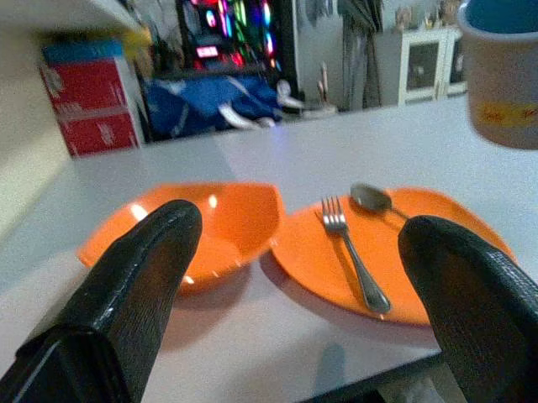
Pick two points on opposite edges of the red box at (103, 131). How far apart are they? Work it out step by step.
Physical size ≈ 15.6 cm
Edges: (64, 138), (135, 127)
Apparent size = √((135 − 64)² + (138 − 127)²) = 72 px
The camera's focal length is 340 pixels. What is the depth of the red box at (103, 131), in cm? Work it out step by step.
Distance = focal length × physical size ÷ apparent size = 340 × 15.6 ÷ 72 = 73.7 cm
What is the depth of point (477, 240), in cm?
7.7
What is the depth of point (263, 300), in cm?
28.9
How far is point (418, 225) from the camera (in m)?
0.09
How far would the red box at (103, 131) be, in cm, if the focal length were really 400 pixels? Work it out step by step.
Distance = focal length × physical size ÷ apparent size = 400 × 15.6 ÷ 72 = 86.7 cm
